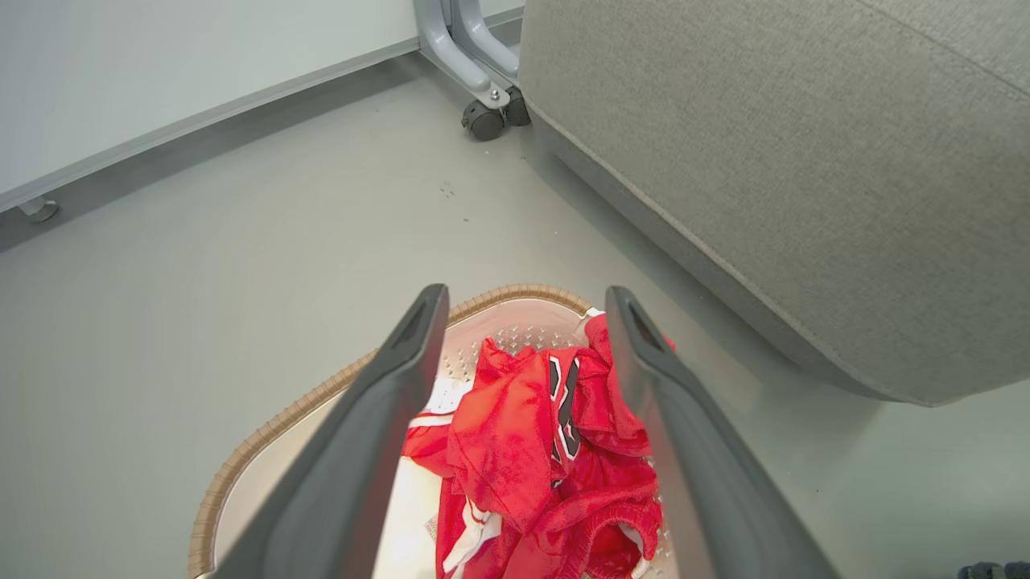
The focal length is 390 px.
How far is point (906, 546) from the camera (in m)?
0.36
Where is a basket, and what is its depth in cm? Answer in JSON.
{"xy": [531, 314], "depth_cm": 32.6}
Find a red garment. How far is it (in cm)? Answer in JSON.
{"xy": [537, 449], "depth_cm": 28.0}
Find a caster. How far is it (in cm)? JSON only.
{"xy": [480, 119], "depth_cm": 58.9}
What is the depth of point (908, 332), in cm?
27.4
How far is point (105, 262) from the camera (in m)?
0.47
